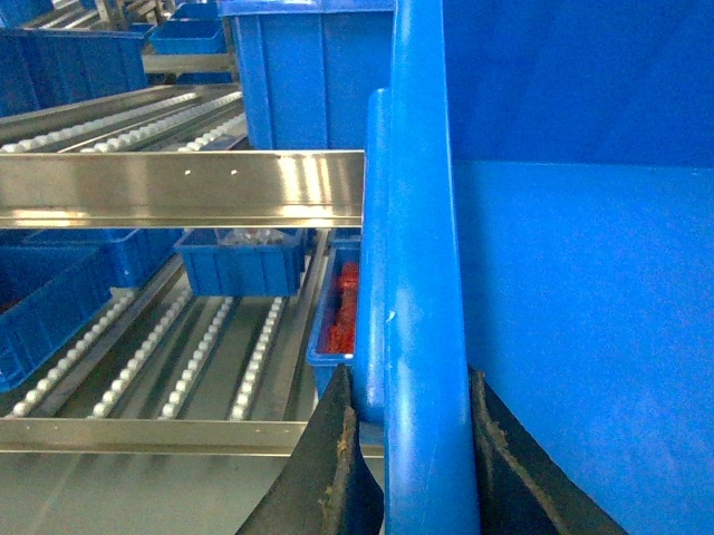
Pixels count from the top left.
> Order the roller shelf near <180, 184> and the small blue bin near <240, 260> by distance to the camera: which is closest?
the roller shelf
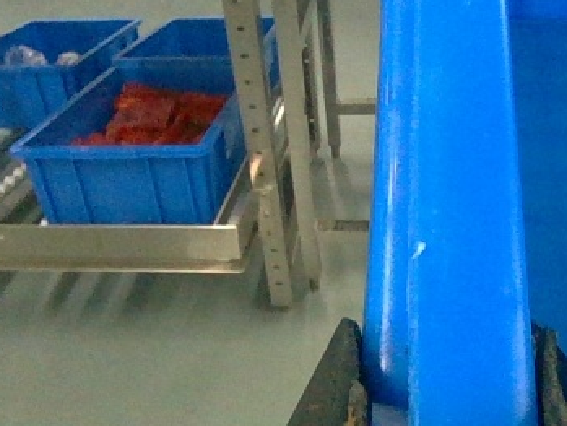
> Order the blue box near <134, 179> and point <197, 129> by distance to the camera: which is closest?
the blue box near <134, 179>
